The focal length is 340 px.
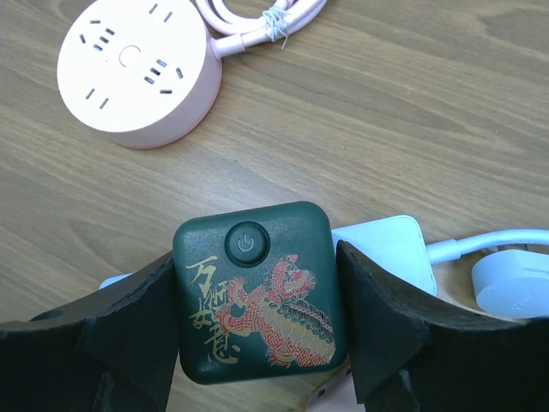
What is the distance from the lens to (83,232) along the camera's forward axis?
0.735 feet

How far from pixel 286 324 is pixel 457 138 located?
15.0 centimetres

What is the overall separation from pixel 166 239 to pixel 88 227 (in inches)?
2.26

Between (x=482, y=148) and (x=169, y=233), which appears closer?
(x=482, y=148)

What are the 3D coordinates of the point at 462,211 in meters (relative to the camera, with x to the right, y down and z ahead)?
(0.102, 0.002, 0.183)

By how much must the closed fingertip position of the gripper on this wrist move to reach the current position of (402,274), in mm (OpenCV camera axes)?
(64, 11, 7)

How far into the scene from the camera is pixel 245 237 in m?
0.115

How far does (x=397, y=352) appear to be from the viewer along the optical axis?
73 mm

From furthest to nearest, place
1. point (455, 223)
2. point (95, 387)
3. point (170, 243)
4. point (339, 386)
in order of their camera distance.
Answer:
1. point (170, 243)
2. point (455, 223)
3. point (339, 386)
4. point (95, 387)

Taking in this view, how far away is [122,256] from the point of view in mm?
216

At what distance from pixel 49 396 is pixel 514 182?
0.214m

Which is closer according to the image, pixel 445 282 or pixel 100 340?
pixel 100 340

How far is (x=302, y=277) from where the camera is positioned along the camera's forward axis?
0.362 feet

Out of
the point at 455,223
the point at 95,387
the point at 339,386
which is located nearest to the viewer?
the point at 95,387

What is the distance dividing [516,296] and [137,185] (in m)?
0.220

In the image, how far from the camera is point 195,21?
200mm

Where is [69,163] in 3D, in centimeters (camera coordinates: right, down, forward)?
(-14.4, -3.1, 23.4)

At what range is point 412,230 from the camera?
16.0 centimetres

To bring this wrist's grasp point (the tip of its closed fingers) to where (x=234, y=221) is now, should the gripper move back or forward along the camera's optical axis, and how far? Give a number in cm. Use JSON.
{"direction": "back", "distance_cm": 3.1}

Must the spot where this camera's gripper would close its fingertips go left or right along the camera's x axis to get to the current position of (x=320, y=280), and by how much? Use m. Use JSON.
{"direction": "right", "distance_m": 0.020}

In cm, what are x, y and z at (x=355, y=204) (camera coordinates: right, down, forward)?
(4.6, -0.2, 19.5)

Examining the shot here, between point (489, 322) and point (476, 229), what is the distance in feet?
0.443

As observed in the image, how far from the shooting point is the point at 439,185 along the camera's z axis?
0.188 metres

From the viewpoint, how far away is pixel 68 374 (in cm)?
6.2

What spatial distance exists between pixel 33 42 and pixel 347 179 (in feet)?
0.851

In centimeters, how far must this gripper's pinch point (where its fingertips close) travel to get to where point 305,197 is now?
6.2
